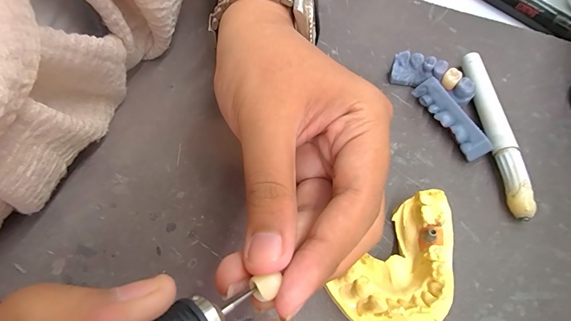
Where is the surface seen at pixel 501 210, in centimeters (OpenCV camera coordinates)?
(11.2, 2.6, 15.5)

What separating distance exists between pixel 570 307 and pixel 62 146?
0.810ft

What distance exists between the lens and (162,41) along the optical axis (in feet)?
0.62

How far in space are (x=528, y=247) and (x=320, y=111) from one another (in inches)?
4.94

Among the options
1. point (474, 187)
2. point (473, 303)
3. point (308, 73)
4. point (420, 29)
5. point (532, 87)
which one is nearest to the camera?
point (308, 73)

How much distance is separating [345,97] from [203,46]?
0.14m

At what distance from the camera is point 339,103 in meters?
0.11

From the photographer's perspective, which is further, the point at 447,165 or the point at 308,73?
the point at 447,165

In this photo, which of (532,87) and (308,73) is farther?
(532,87)

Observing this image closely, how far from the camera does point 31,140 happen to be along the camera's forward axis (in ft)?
0.42

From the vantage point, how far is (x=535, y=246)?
14.5 cm

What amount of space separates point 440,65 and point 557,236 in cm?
10.8

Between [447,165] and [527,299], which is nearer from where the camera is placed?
[527,299]

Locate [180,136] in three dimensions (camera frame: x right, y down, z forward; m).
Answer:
(-0.063, -0.015, 0.181)

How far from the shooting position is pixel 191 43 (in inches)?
8.64

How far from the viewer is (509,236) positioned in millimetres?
148

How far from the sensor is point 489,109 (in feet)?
0.56

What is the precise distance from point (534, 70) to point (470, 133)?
8.7 cm

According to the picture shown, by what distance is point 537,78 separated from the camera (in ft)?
0.65

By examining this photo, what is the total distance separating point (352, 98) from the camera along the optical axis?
0.368 ft

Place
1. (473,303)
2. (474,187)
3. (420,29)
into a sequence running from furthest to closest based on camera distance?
(420,29), (474,187), (473,303)

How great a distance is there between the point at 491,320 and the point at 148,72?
0.789 ft

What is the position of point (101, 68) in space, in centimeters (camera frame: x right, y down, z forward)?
(-9.4, -4.7, 15.2)
